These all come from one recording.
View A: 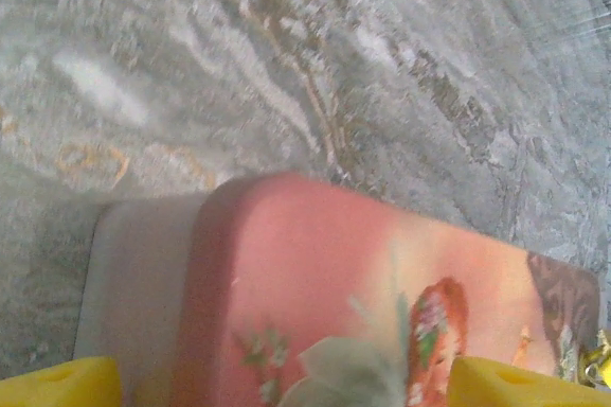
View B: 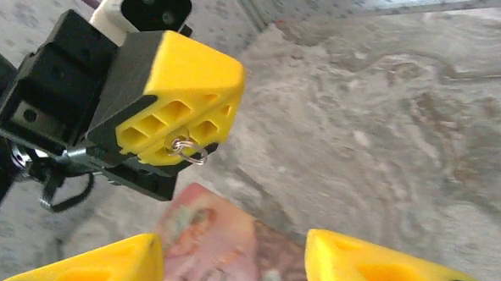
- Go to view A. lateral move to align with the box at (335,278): right by 1 centimeter
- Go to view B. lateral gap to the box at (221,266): left by 1 centimeter
